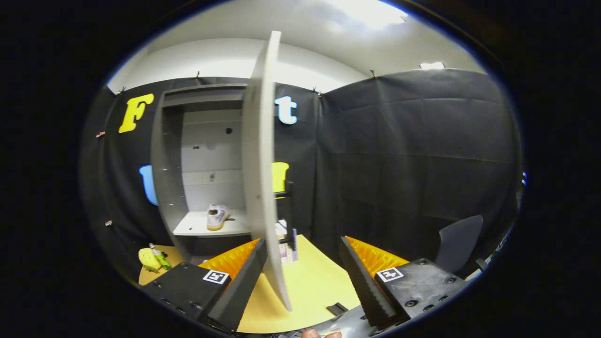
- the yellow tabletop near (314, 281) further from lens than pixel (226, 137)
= no
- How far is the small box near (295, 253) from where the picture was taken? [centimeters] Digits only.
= 70.6
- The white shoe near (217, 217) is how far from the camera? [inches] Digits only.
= 20.7
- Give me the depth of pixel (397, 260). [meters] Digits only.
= 0.081
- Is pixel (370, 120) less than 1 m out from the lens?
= yes
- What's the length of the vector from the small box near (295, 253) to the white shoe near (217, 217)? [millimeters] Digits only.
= 447
